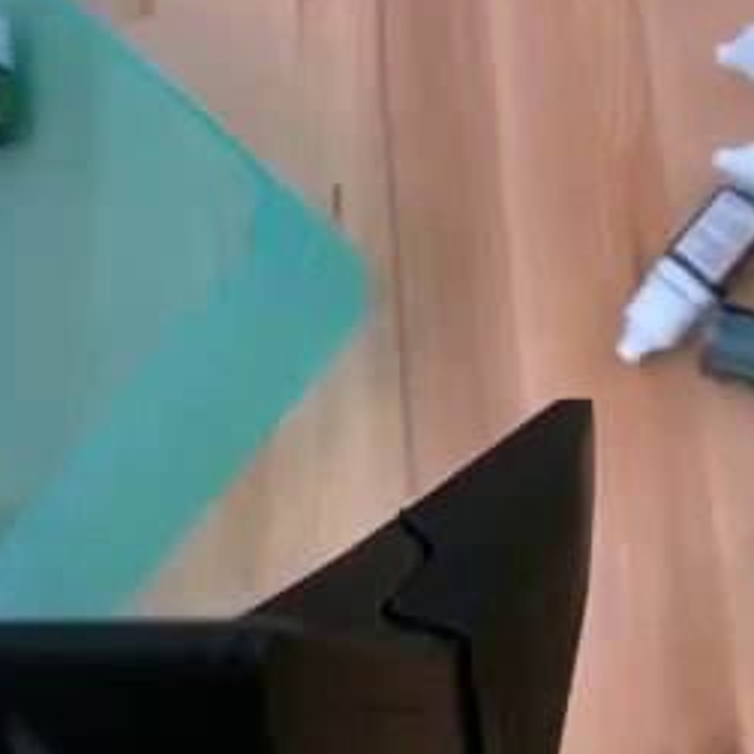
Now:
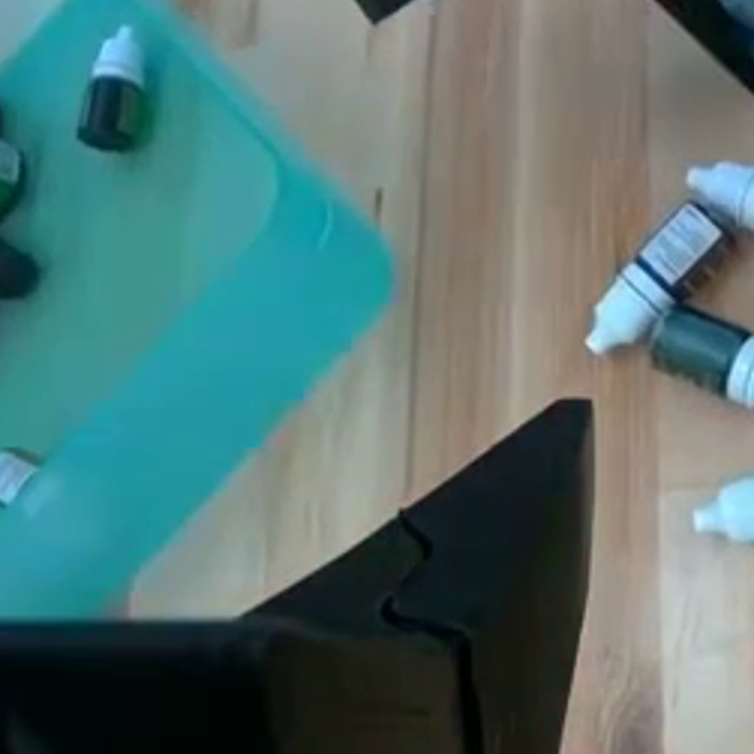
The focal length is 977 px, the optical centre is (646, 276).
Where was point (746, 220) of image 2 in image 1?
out of view
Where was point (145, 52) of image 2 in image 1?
[11, 26]
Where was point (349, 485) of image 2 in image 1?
[341, 529]
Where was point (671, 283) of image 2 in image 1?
[714, 280]
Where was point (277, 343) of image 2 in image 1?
[248, 377]
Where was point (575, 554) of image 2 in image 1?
on the gripper
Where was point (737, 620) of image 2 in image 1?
out of view
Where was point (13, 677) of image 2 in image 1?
on the gripper
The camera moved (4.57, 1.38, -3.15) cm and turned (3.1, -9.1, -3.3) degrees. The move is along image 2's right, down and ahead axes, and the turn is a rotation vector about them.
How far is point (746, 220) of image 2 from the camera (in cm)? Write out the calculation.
Same point in image 1: out of view, so can't triangulate
Depth ≈ 25.9 cm
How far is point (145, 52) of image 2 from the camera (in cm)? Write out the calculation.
Same point in image 1: (11, 26)
Lens distortion: too large to triangulate
Depth ≈ 38.1 cm
